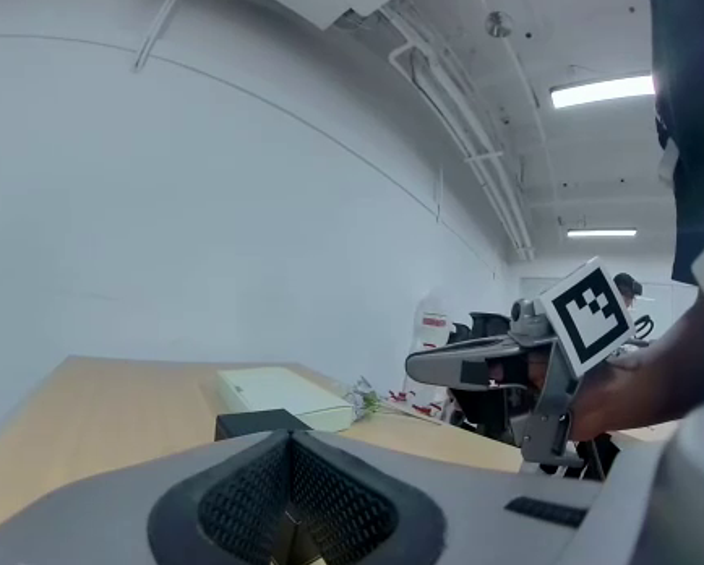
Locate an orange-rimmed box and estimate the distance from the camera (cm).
not found
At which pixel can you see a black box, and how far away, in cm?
258,424, 30.1 centimetres
